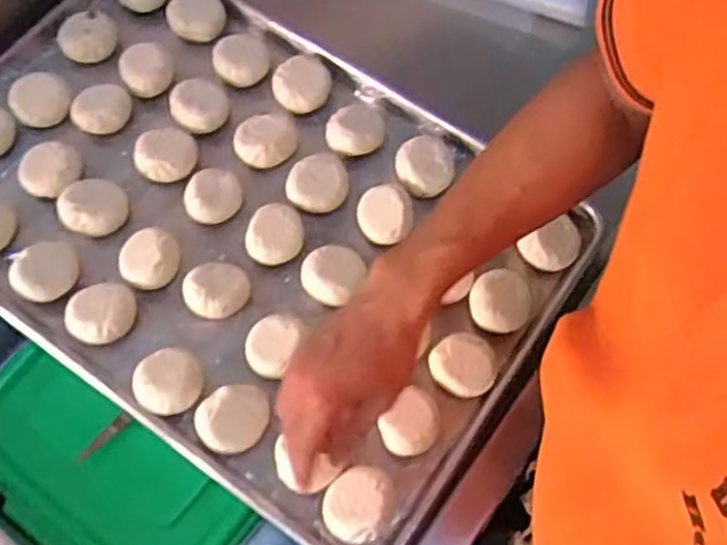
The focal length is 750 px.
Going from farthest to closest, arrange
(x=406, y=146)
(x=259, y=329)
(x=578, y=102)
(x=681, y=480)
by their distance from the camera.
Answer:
(x=406, y=146)
(x=259, y=329)
(x=578, y=102)
(x=681, y=480)

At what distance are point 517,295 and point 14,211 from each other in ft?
1.582

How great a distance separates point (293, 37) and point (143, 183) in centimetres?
23.2

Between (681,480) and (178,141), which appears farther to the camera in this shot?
(178,141)

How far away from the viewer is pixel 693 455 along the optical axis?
0.273 m

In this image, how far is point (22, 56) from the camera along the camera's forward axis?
79.8 cm

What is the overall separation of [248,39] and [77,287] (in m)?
0.323

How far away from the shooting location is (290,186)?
0.717 meters

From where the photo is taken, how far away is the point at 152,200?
741mm

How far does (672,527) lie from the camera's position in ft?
0.949

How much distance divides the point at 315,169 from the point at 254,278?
0.393ft

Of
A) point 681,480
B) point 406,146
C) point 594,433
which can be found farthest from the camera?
point 406,146

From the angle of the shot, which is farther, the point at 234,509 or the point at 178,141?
the point at 178,141

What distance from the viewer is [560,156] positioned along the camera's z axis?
520 millimetres

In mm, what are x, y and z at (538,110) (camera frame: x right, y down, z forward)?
(122, -113, 522)

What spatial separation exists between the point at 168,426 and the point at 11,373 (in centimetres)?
19.5

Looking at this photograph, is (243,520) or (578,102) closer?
(578,102)

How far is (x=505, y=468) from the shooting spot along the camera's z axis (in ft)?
2.024

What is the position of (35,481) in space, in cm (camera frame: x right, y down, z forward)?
(-29.9, 19.1, 68.2)

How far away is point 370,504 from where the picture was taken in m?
0.588

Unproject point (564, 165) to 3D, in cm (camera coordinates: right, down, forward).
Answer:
(14.0, -7.5, 52.2)

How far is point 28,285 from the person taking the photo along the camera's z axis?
66.0 centimetres

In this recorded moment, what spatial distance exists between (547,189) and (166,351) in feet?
1.139
